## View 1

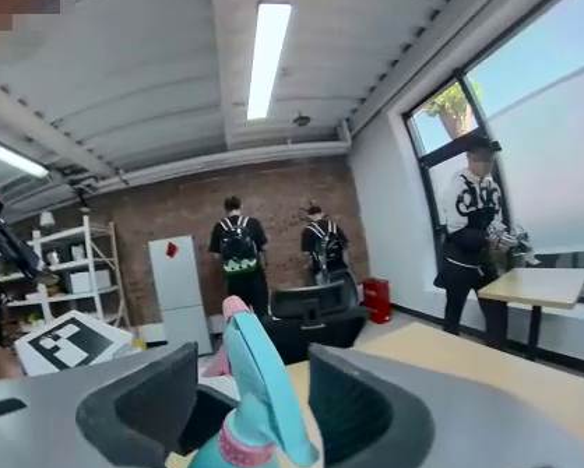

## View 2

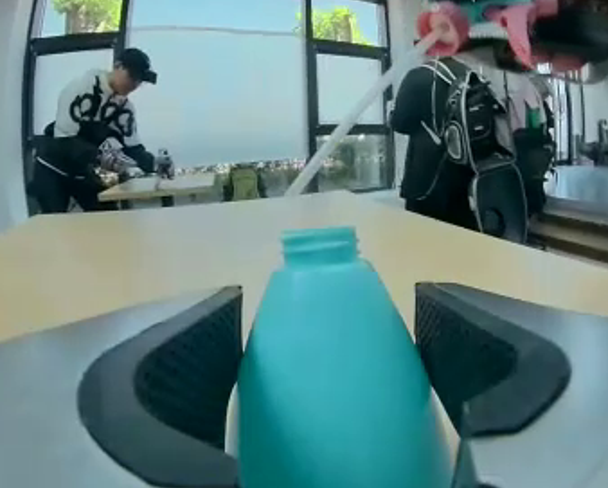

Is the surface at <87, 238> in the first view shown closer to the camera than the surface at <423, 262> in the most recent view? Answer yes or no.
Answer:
no
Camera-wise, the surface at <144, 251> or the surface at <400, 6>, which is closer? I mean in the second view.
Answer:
the surface at <144, 251>
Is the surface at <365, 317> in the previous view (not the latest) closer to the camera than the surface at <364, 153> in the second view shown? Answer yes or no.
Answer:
yes
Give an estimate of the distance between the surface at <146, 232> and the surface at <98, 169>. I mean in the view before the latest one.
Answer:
3.8 ft
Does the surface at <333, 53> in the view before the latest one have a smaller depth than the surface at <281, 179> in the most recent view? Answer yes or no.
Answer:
yes
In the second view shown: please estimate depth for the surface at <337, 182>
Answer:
8.8 ft
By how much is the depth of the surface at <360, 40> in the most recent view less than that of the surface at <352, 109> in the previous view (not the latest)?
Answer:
1.8 ft
